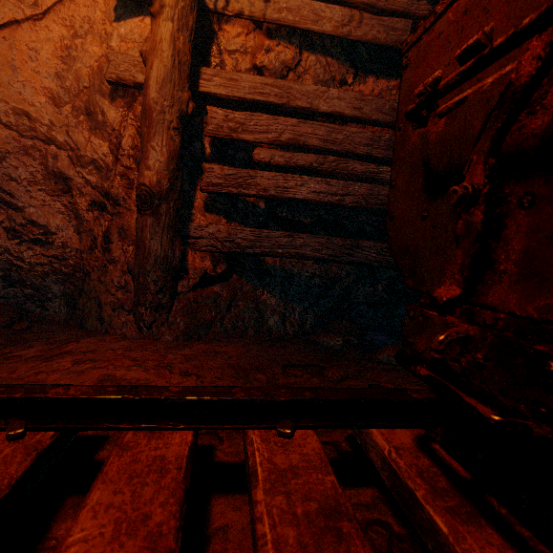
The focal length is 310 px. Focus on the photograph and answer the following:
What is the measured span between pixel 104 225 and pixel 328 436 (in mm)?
2545

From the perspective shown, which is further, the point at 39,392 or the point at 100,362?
the point at 100,362

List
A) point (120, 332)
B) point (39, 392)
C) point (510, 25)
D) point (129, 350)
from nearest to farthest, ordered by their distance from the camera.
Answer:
point (510, 25) → point (39, 392) → point (129, 350) → point (120, 332)

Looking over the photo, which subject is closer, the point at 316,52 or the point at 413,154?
the point at 413,154

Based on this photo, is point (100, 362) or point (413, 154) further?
point (100, 362)

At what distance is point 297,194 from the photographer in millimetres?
2818

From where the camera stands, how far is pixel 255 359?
90.4 inches

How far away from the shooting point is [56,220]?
9.47 feet

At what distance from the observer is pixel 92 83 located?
8.77 ft

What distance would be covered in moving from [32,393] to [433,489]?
3.99 feet

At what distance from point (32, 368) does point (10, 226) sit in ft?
6.19

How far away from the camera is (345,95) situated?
2.78 meters

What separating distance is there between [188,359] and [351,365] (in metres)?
1.26

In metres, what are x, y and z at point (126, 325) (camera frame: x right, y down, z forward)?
(-1.20, 0.39, 2.42)

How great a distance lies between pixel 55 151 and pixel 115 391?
2.83 m

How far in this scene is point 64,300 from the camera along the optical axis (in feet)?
9.64

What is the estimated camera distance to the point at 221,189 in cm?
271

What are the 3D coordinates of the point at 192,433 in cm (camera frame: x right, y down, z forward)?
(-27, 50, 99)

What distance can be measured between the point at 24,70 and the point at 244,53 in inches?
77.7

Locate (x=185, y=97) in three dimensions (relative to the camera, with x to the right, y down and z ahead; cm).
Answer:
(-71, -140, 233)

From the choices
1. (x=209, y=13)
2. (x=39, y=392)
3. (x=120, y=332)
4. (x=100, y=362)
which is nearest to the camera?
(x=39, y=392)

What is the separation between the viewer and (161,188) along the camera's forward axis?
228cm

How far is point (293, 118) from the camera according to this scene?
2.74m
